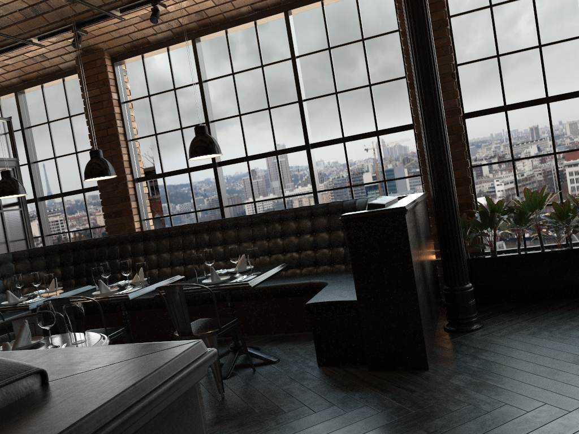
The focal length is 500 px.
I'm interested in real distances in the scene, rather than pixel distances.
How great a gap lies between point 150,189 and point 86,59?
6.16ft

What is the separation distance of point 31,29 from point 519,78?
16.8ft

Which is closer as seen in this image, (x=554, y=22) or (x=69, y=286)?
(x=554, y=22)

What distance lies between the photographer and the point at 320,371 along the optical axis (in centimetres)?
379

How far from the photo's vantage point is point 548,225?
4693mm

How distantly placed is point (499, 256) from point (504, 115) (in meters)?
1.49

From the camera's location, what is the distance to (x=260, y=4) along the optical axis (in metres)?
5.75

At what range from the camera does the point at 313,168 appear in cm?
581

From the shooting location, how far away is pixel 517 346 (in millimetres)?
3644

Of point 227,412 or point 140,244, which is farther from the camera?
point 140,244

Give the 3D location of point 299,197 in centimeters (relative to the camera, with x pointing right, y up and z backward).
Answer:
(12, 23, -597)

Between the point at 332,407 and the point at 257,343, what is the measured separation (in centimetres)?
175

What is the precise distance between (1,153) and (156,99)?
7.90 ft

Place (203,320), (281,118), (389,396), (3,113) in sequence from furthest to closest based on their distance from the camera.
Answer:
(3,113)
(281,118)
(203,320)
(389,396)

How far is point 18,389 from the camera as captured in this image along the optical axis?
66 centimetres

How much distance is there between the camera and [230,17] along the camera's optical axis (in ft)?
19.5

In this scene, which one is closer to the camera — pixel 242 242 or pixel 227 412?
pixel 227 412

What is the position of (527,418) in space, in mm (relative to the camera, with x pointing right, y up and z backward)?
(1246, -1056, -2628)

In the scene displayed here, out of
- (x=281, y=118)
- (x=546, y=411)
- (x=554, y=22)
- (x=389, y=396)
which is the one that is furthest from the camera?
(x=281, y=118)

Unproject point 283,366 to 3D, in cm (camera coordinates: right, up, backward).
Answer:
(-5, -120, -404)

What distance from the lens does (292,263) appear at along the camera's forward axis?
5.36 meters

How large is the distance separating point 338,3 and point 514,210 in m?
2.96

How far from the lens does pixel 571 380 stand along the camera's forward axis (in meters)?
2.98
